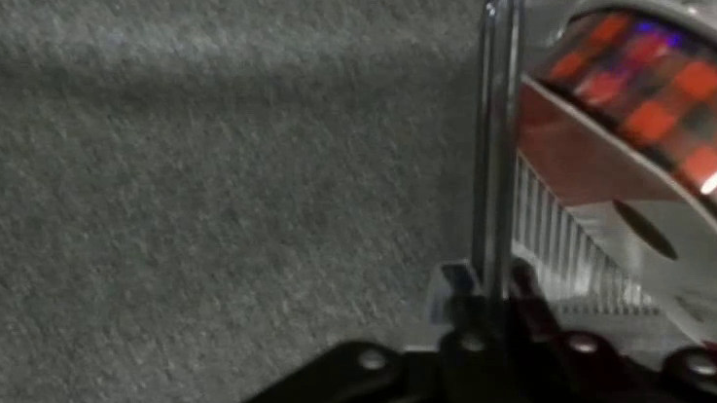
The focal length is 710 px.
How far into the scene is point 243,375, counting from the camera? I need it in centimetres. Approximately 22 centimetres
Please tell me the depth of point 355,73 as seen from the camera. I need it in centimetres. Approximately 24 centimetres
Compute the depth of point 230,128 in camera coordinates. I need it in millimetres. Approximately 226 millimetres
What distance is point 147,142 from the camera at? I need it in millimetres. Approximately 219 millimetres
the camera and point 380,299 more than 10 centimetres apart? Yes
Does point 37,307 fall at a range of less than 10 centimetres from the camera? No
